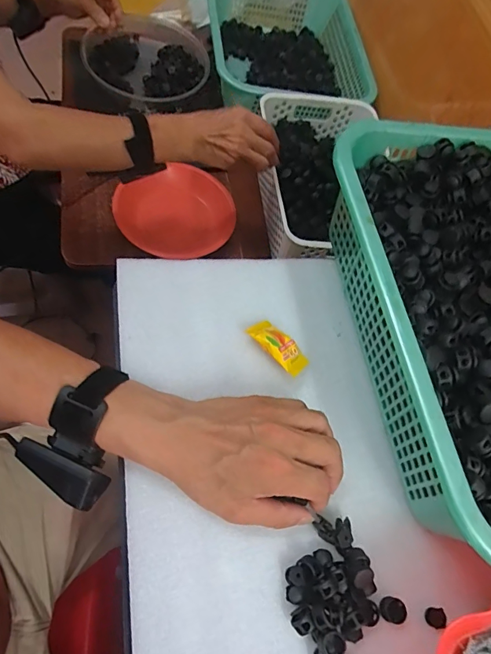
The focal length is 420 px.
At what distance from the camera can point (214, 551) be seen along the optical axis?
0.966ft

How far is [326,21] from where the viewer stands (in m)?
1.019

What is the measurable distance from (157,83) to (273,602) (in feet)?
2.895

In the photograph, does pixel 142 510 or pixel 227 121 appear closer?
pixel 142 510

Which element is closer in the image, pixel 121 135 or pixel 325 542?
pixel 325 542

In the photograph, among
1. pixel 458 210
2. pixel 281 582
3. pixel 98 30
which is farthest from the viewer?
pixel 98 30

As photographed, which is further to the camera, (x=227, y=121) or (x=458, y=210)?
(x=227, y=121)

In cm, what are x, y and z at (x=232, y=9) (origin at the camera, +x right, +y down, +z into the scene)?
(-3.3, -69.7, 99.1)

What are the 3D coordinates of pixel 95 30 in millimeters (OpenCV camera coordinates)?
(-290, -560, 834)

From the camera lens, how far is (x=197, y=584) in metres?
0.280

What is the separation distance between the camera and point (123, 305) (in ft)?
1.227

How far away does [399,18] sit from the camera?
0.835 metres

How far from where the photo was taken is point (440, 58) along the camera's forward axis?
812mm

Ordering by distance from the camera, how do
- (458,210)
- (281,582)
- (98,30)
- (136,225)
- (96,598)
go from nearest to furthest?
(281,582)
(458,210)
(96,598)
(136,225)
(98,30)

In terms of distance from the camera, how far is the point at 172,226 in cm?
74.1

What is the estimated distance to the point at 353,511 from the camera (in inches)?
12.86

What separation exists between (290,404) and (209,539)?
0.392 ft

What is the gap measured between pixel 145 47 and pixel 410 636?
1051 mm

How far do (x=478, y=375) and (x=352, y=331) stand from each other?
0.123m

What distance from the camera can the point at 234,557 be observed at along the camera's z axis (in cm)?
29.5

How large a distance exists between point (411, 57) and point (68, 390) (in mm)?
876

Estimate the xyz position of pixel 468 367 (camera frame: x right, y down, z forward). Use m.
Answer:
(0.162, 0.031, 0.313)

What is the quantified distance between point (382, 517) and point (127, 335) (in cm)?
26.2
